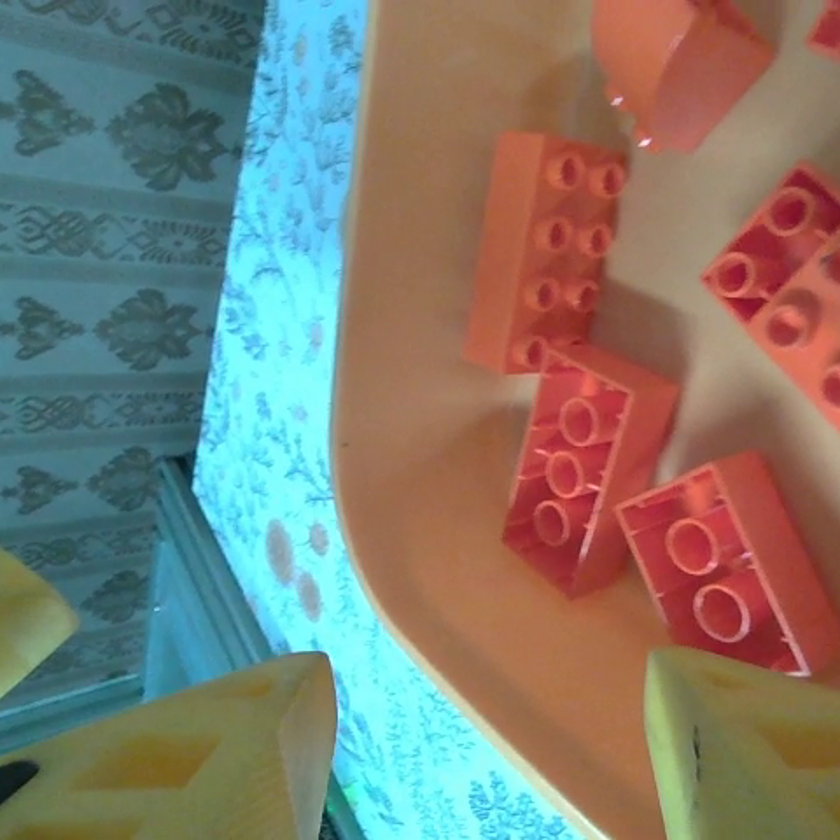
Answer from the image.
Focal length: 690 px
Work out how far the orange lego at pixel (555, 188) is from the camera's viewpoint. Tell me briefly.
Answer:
Roughly 17.6 cm from the viewpoint.
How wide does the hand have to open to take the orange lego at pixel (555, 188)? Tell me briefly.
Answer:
About 3.6 cm, judging by the image.
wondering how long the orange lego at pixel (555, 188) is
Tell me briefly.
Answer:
Looks like 6.1 cm.
